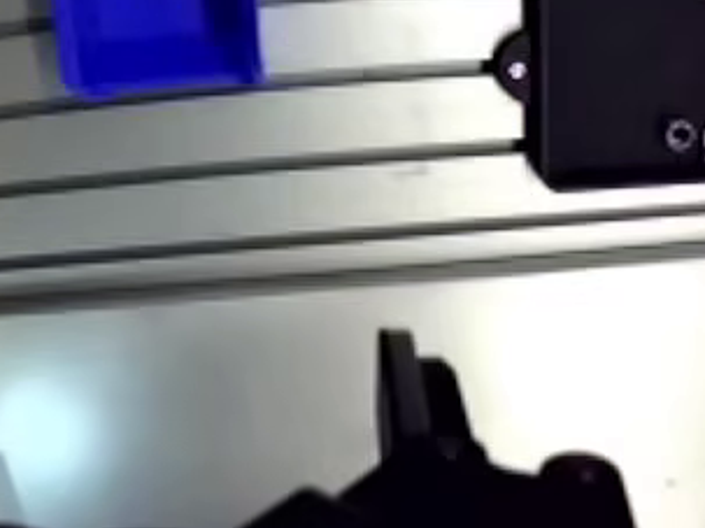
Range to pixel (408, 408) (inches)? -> Roughly 5.5 in from the viewpoint.
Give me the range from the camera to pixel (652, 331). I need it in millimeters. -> Roughly 586 mm.
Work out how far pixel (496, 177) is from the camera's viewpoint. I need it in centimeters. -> Around 54.0 cm.
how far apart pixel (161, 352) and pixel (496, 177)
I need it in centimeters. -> It comes to 24.0 cm.
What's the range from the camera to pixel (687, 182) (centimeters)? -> Depth: 53.3 cm.
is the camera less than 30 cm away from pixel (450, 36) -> No.
